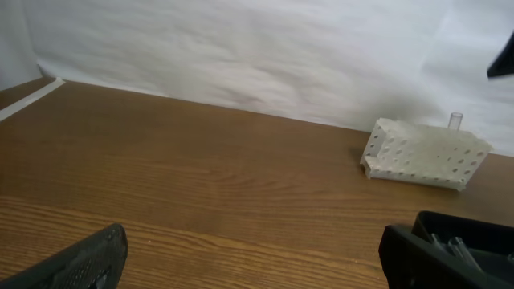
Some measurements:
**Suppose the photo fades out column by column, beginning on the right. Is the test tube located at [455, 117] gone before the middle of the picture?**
yes

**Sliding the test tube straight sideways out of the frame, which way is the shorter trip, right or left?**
right

